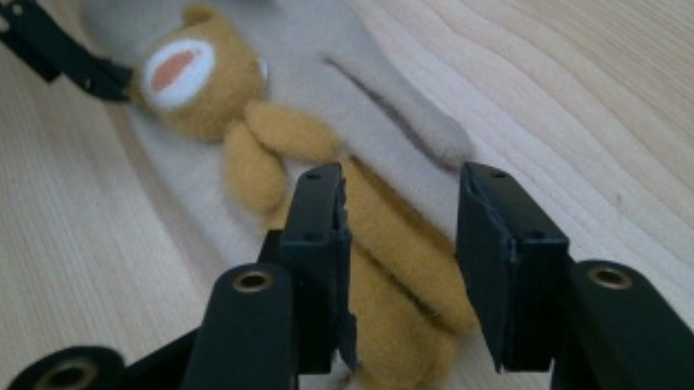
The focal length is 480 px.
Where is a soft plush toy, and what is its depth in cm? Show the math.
Pixel: (270, 84)
Edges: (211, 239), (393, 68)
Apparent size = sqrt((393 - 211)**2 + (239 - 68)**2) = 250 px
Real size ~ 8.2 cm
Depth = focal length * real size / apparent size = 480 * 8.2 / 250 = 15.7 cm
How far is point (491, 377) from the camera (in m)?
0.144
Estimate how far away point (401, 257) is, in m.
0.134
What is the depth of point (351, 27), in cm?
17.0
